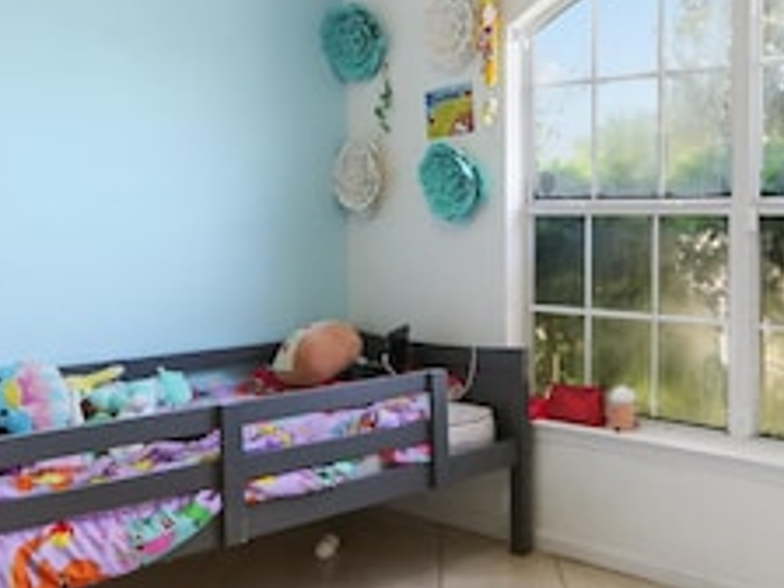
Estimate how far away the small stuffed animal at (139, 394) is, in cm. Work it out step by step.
Edge pixels: (82, 406), (191, 384)
Real size ≈ 31.7 cm
Size in the image = √((191 − 82)² + (406 − 384)²) = 111 px
Focal length ≈ 980 px
Depth = focal length × real size ÷ size in the image = 980 × 31.7 ÷ 111 = 279.9 cm
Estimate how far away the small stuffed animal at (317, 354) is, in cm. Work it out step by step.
Edge pixels: (272, 374), (360, 333)
Real size ≈ 34.1 cm
Size in the image = √((360 − 272)² + (374 − 333)²) = 97 px
Depth = focal length × real size ÷ size in the image = 980 × 34.1 ÷ 97 = 344.5 cm
